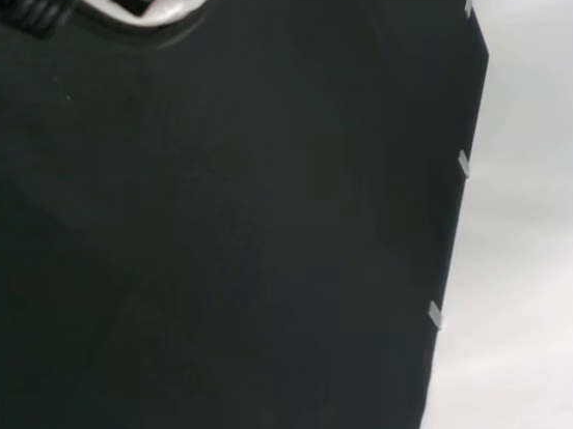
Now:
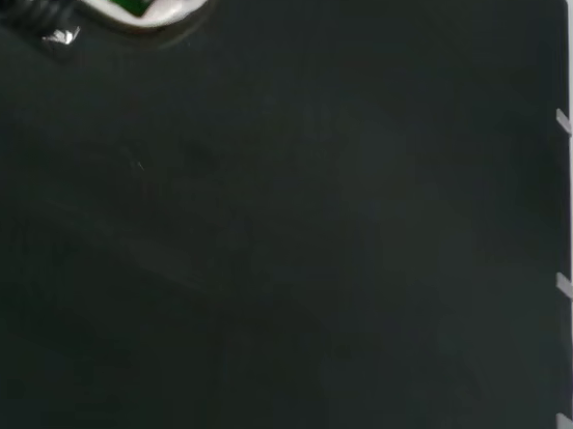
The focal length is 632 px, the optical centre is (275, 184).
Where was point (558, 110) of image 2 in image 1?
[462, 151]
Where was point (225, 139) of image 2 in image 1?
[161, 94]
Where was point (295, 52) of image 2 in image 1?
[246, 27]
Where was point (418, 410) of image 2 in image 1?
[286, 406]
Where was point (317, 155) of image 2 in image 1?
[245, 135]
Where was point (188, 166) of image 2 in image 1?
[117, 111]
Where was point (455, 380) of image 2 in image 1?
[324, 383]
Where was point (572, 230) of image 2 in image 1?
[450, 264]
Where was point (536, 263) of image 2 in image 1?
[415, 287]
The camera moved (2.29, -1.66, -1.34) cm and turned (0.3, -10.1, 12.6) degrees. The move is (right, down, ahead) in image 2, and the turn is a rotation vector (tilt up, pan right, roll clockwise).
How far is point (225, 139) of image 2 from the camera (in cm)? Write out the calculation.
In image 1: (161, 94)
Lens distortion: small
Corrected for the turn = (161, 94) rotated by (-0.3, 10.1, -12.6) degrees = (257, 113)
Disparity in x = 257 - 225 = 32 px
Pixels from centre = 257 - 275 = -18 px
Depth = (focal length * move right - pixels from centre * move ahead) / disparity = (632 * 2.29 - (-18) * (-1.34)) / 32 = (1447.28 - 24.12) / 32 = 1423.16 / 32 = 44.5 cm
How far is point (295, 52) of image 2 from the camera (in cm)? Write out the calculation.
In image 1: (246, 27)
Lens distortion: small
Corrected for the turn = (246, 27) rotated by (-0.3, 10.1, -12.6) degrees = (324, 28)
Disparity in x = 324 - 295 = 29 px
Pixels from centre = 324 - 275 = 49 px
Depth = (focal length * move right - pixels from centre * move ahead) / disparity = (632 * 2.29 - 49 * (-1.34)) / 29 = (1447.28 - (-65.66)) / 29 = 1512.94 / 29 = 52.2 cm
